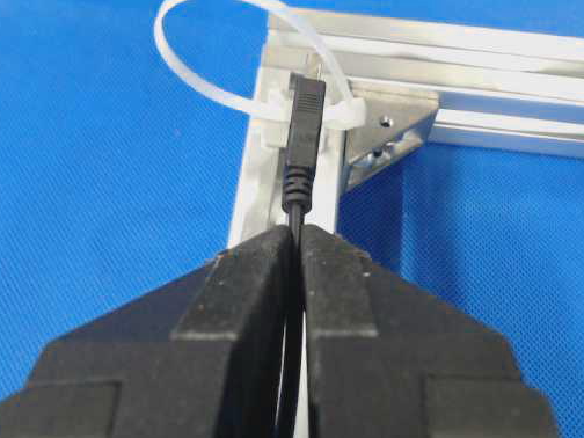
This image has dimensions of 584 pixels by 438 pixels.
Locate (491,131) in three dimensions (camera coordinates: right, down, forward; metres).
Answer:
(0.060, -0.026, 0.225)

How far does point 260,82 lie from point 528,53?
0.08 meters

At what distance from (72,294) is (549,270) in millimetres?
135

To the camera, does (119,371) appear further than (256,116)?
No

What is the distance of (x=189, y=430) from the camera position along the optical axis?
0.227 ft

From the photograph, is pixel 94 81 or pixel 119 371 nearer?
pixel 119 371

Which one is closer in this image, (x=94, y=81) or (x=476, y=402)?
(x=476, y=402)

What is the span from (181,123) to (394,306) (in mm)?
155

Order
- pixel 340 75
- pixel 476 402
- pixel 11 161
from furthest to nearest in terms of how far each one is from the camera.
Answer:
pixel 11 161 > pixel 340 75 > pixel 476 402

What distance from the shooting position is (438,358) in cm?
8.0

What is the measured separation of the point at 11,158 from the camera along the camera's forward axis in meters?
0.23

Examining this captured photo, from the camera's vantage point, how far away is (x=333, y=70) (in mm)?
191

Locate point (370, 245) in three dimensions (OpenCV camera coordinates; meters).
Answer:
(0.023, 0.008, 0.219)

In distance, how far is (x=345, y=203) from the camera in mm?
226

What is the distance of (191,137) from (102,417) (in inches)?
6.73

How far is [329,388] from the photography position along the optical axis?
7.5cm

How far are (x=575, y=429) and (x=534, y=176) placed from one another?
7.7 cm

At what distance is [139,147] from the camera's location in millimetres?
233

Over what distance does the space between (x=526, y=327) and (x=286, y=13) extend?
10.6 centimetres

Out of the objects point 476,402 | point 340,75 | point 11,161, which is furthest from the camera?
point 11,161

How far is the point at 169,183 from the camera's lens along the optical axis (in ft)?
0.75

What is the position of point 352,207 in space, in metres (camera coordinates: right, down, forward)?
(0.018, -0.003, 0.225)

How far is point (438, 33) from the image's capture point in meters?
0.22
